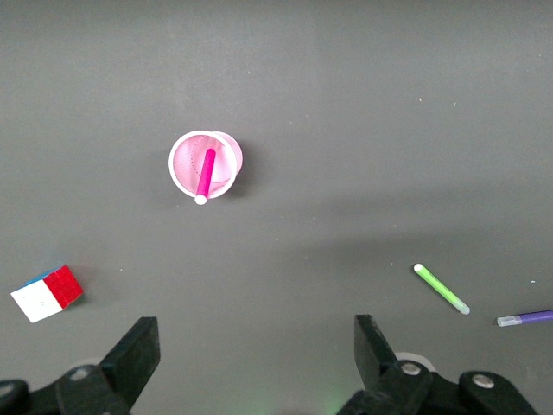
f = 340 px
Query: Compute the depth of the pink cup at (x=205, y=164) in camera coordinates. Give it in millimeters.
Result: 470 millimeters
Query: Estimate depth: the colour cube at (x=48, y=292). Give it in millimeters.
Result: 530 millimeters
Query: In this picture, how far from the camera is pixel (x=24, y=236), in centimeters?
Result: 56.8 centimeters
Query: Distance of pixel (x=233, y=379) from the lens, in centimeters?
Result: 63.9 centimeters
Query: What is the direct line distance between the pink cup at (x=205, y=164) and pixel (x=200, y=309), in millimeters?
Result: 278 millimeters
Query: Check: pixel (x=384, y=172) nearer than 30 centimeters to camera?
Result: No
